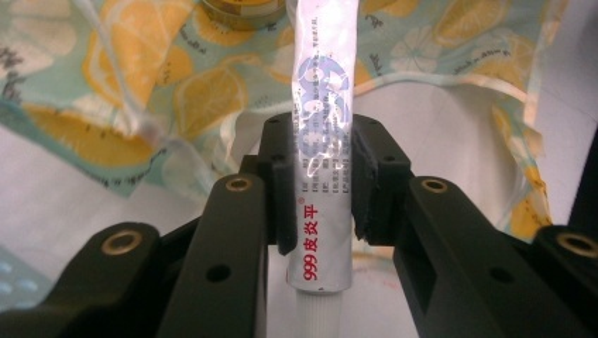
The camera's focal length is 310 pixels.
In terms of depth, which comes first from the camera: point <580, 72> or the silver-white ointment tube at <323, 85>?
(a) the silver-white ointment tube at <323, 85> (b) point <580, 72>
=> (a)
In terms of depth, which comes first from the camera: point <442, 16> or point <380, 190>?
(a) point <442, 16> (b) point <380, 190>
=> (b)
In terms of depth, which comes first from the camera: point <312, 251> or point <571, 89>?
(a) point <312, 251> (b) point <571, 89>
=> (a)
Checking: how far is point <411, 31> from my camera right now?
(a) 16.4 inches (b) 8.5 inches (c) 4.4 inches
=> (b)
